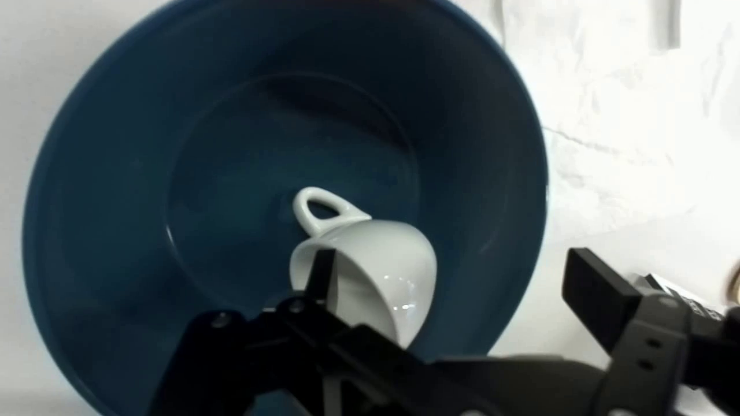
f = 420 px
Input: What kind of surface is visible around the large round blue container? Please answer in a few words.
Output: A white surface
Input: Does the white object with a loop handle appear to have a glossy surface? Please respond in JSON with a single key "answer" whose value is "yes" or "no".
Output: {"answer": "yes"}
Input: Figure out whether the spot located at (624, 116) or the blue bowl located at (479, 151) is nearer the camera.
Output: blue bowl
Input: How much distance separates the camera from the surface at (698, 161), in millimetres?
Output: 306
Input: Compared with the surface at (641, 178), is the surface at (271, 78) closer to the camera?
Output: yes
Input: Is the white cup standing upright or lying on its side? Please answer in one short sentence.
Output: The white cup is lying on its side.
